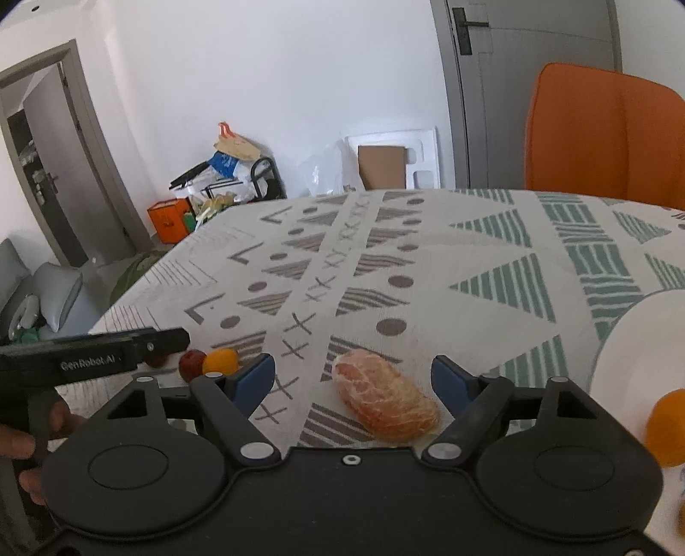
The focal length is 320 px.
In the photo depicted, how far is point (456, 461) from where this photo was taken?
5.2cm

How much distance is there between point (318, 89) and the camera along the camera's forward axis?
4.509ft

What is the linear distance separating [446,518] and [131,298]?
39.2 centimetres

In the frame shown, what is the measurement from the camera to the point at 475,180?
4.672ft

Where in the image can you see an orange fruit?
(666,428)

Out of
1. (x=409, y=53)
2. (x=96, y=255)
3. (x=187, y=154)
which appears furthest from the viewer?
(x=96, y=255)

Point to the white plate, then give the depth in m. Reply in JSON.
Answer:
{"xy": [620, 342], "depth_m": 0.114}

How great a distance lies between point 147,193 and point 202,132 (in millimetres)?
859

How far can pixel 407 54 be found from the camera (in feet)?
3.756

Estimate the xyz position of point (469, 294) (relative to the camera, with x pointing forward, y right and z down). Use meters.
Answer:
(0.210, 0.080, 0.008)

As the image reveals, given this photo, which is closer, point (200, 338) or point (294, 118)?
point (200, 338)

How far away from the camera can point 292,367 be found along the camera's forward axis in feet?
0.643

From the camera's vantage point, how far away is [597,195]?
0.426 metres

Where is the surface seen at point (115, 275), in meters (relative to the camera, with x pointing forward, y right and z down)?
(2.154, -1.993, -0.066)

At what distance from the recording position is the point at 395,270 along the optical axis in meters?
0.246

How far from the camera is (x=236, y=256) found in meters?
0.328

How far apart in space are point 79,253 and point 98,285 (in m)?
0.641

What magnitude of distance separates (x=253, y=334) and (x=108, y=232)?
2887mm
